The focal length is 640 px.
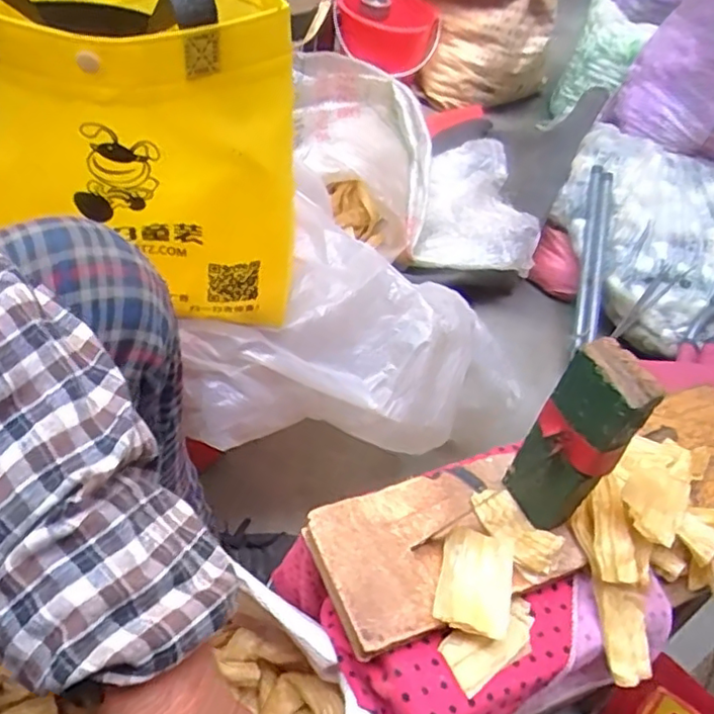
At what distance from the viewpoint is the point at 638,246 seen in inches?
39.82

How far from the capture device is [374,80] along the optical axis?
3.622 ft

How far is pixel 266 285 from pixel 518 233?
0.586 meters

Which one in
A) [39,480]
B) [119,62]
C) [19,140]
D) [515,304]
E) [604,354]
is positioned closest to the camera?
[39,480]

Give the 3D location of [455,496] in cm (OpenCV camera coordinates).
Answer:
(5.6, 7.9, 36.3)

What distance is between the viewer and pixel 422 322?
0.595m

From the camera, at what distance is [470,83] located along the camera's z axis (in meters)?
1.479

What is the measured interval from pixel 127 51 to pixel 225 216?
0.446ft

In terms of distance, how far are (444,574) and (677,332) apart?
82.0 cm

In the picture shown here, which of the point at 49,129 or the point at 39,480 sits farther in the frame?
the point at 49,129

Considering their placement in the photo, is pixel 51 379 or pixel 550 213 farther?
pixel 550 213

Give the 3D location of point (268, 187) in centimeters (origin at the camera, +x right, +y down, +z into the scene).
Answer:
(-6.1, -11.7, 44.0)

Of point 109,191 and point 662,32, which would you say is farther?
point 662,32

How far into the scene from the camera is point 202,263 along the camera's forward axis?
48.0 centimetres

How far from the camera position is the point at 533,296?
1113 millimetres

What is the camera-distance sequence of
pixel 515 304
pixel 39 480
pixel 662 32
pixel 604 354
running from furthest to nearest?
pixel 662 32 > pixel 515 304 > pixel 604 354 > pixel 39 480

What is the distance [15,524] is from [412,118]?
3.120 ft

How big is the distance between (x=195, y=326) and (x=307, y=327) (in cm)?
10.6

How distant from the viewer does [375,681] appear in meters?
0.320

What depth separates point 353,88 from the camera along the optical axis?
1109mm

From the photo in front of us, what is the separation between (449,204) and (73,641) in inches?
36.53

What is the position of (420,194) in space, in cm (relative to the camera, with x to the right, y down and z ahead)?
(10.3, -26.5, 104.2)

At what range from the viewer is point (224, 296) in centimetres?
50.8
